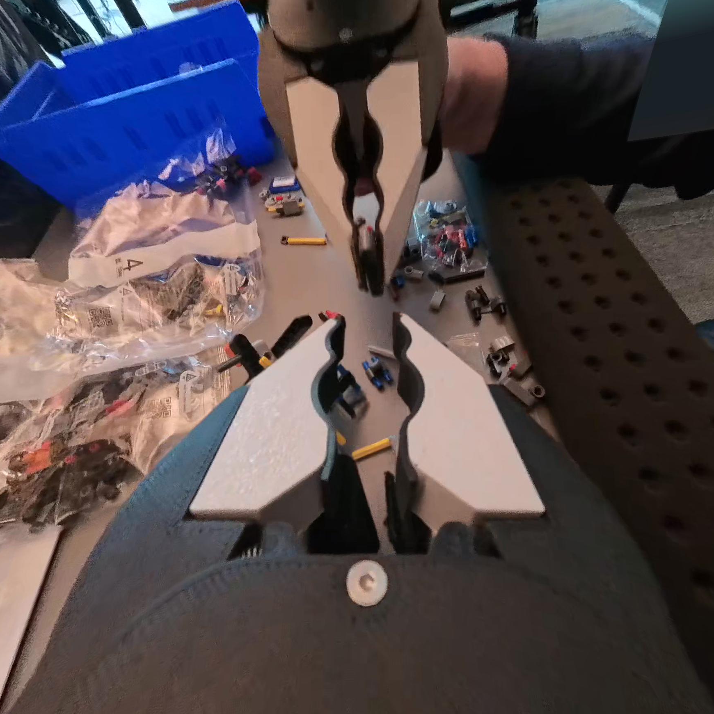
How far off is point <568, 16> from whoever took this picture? 198.7 centimetres
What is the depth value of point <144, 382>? 26.9 centimetres
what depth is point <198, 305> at 30.0 centimetres
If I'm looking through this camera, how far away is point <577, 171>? 27.7 centimetres
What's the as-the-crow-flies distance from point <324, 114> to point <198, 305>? 20.2 centimetres
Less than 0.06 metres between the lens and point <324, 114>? No
